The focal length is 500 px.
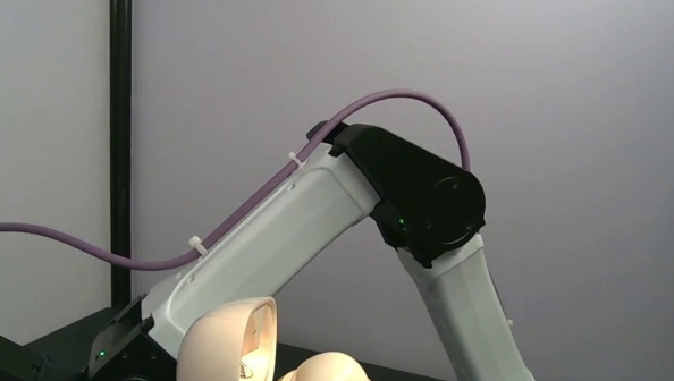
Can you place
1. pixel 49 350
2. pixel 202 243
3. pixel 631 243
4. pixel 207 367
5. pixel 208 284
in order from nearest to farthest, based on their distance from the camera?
pixel 207 367 → pixel 208 284 → pixel 202 243 → pixel 631 243 → pixel 49 350

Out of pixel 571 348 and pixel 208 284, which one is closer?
pixel 208 284

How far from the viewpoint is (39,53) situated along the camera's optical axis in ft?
2.54

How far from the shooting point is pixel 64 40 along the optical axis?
820mm

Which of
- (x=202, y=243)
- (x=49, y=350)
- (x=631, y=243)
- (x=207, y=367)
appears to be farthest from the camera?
(x=49, y=350)

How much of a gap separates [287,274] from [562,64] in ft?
1.90

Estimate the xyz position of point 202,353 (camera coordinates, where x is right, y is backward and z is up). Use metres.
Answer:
(-0.079, -0.282, -0.095)

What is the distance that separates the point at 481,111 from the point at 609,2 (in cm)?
22.0

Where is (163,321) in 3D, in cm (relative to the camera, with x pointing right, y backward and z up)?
(-11.1, -31.0, -8.4)

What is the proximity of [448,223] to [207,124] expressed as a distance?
2.152 ft

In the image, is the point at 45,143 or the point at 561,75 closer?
the point at 561,75

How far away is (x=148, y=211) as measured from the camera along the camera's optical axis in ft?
3.19

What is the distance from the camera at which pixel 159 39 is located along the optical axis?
3.011ft

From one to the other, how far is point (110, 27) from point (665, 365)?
1.08 m

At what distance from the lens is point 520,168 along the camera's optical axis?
0.76m

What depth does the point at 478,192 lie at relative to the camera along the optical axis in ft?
1.19

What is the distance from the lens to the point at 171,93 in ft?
3.03

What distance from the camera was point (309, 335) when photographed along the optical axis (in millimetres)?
887

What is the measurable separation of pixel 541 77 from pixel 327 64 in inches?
13.10

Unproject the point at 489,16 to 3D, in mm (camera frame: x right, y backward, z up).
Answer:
(226, -746, 259)

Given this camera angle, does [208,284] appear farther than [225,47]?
No

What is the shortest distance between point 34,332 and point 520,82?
89.6cm

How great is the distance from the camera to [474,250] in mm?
386
